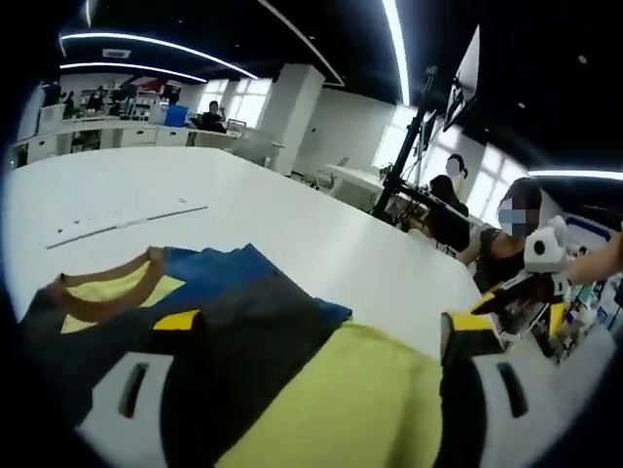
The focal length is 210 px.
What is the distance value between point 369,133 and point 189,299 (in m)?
4.878

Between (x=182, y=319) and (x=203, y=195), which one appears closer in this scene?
(x=182, y=319)

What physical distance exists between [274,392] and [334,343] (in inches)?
2.67

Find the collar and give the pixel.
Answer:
(102, 284)

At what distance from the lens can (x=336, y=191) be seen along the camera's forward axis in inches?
90.54

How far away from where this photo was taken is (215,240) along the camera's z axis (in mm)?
234

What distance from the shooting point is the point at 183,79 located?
431.7cm

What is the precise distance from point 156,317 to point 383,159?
4753 mm

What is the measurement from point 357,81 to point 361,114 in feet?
2.752

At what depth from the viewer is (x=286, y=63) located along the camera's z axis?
10.814 ft

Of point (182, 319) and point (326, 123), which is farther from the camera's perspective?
point (326, 123)

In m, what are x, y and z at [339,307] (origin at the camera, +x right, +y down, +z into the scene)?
(0.017, 0.076, 0.188)

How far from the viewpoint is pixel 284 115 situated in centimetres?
353.4

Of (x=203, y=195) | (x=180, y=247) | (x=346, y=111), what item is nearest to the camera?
(x=180, y=247)

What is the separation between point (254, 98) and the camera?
4565 mm

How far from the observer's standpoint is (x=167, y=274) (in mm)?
147

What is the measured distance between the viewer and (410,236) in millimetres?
578

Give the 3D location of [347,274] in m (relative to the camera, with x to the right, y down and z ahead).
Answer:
(0.035, 0.062, 0.273)
